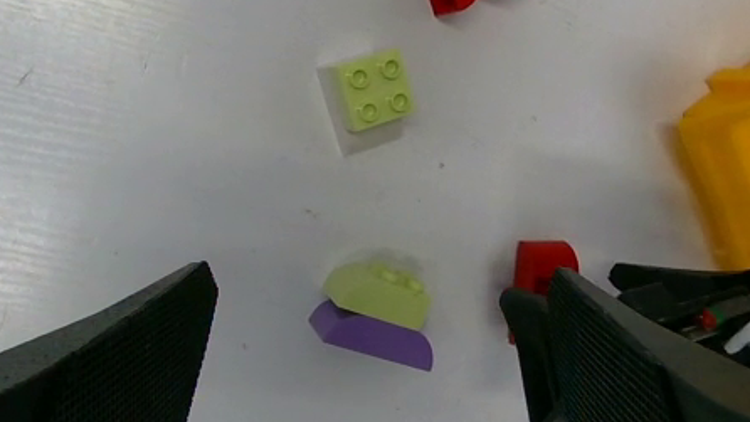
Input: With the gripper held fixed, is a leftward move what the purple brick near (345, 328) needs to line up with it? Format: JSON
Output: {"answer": false}
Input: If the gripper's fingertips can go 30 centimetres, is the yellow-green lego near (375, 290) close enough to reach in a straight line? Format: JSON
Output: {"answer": true}
